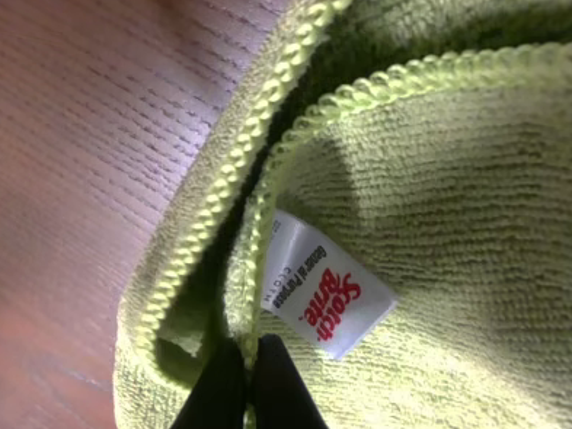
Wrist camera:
depth of the white label @ 329,303
11.0 centimetres

Need depth of the spot at 390,384 from the camera.
11.8 centimetres

Which object lies further away from the lens, the spot at 363,80 or the spot at 175,169?
The spot at 175,169

depth from camera for the spot at 348,13
7.9 centimetres

Could you check if the spot at 176,92 is closer to the camera than 20 centimetres?
Yes

Kindly provide the distance between the spot at 348,13 and the white label @ 329,303.
6.2 centimetres

